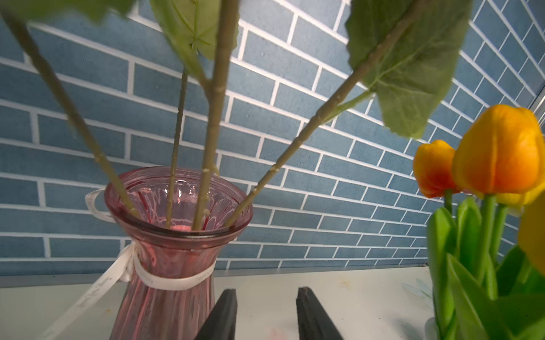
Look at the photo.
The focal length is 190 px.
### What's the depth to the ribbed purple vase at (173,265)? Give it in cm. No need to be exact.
13

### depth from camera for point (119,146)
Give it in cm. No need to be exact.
26

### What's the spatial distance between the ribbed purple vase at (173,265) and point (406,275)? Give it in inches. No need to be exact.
26

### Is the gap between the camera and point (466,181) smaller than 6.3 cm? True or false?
False

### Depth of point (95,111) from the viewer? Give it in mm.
238

